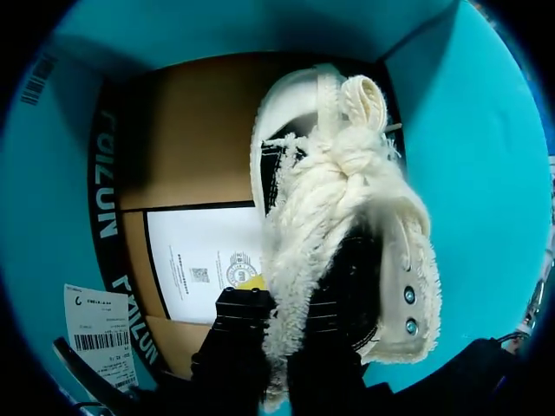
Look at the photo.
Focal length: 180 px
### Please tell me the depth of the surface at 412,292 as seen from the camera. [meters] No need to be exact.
I'd say 0.06 meters.

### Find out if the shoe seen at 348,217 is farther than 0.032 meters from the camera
Yes.

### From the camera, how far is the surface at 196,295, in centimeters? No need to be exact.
Maybe 14 centimeters.

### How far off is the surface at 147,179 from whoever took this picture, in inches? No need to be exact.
I'd say 5 inches.

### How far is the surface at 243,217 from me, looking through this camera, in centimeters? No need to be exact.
Close to 14 centimeters.

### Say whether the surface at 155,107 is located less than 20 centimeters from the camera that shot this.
Yes.

